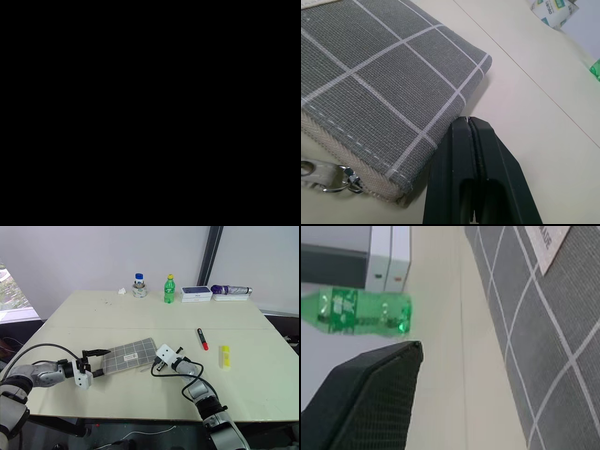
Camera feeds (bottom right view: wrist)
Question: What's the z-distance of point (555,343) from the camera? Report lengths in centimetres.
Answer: roughly 13.9 cm

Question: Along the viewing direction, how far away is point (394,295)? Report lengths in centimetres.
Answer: roughly 59.2 cm

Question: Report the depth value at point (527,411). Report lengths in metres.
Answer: roughly 0.159 m

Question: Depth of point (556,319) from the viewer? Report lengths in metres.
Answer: roughly 0.139 m

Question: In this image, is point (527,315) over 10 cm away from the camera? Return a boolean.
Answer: true

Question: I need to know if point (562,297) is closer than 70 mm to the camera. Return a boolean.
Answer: false

